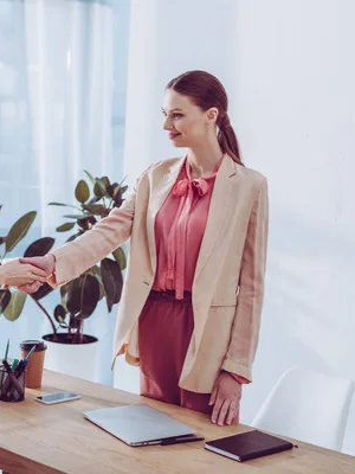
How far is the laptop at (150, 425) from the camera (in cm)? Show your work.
Edge pixels: (83, 413), (203, 438)
Actual size across the view: about 29.1 cm
Size in the image = sqrt((203 - 83)^2 + (438 - 413)^2) = 123 px
Focal length: about 790 px
Distance = focal length * actual size / size in the image = 790 * 29.1 / 123 = 186.9 cm
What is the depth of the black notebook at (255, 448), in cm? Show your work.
Edge pixels: (204, 446), (294, 445)
Actual size across the view: about 20.4 cm
Size in the image = sqrt((294 - 204)^2 + (446 - 445)^2) = 90 px
Distance = focal length * actual size / size in the image = 790 * 20.4 / 90 = 179.1 cm
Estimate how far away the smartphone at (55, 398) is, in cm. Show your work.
Edge pixels: (37, 401), (77, 394)
Actual size across the view: about 10.9 cm
Size in the image = sqrt((77 - 37)^2 + (401 - 394)^2) = 41 px
Distance = focal length * actual size / size in the image = 790 * 10.9 / 41 = 210.0 cm
